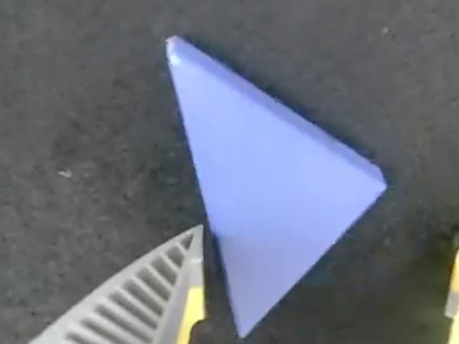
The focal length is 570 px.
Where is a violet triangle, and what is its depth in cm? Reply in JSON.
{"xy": [268, 176], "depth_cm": 10.7}
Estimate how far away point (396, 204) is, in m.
0.111
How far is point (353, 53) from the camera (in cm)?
9.8
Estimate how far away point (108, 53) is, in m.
0.100
